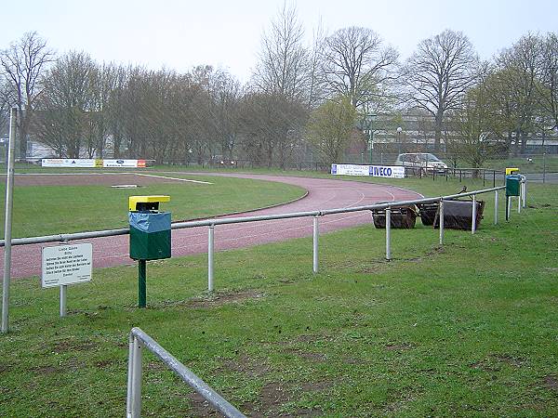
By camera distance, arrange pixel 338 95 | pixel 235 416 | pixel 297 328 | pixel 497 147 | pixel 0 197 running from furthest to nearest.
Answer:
pixel 338 95, pixel 497 147, pixel 0 197, pixel 297 328, pixel 235 416

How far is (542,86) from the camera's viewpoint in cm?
5147

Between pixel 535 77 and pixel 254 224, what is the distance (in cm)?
3917

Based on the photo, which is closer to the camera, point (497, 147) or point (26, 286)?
point (26, 286)

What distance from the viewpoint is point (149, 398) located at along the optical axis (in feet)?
16.5

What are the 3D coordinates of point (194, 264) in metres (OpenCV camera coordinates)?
(-1.54, 1.02, 12.55)

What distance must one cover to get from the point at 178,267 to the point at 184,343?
566cm

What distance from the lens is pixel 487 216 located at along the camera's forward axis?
21.5 m

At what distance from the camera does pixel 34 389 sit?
529 cm

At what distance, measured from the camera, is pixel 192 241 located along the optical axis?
659 inches

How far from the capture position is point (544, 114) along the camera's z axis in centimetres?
5425

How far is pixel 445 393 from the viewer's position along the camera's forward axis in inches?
204

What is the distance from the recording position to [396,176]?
54344mm

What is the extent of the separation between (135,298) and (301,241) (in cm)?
740

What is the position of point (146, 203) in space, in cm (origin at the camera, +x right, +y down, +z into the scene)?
(-159, -6, 823)

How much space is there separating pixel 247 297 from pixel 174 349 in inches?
110

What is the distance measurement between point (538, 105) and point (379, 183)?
15.2 metres

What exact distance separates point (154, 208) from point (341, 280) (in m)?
3.27

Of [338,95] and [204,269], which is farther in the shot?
[338,95]

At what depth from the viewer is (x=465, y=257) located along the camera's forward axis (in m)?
12.7

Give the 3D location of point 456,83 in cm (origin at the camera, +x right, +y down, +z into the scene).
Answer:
(1906, -1356, 7362)

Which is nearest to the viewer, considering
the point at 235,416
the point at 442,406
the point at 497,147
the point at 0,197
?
the point at 235,416

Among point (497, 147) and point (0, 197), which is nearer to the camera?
point (0, 197)
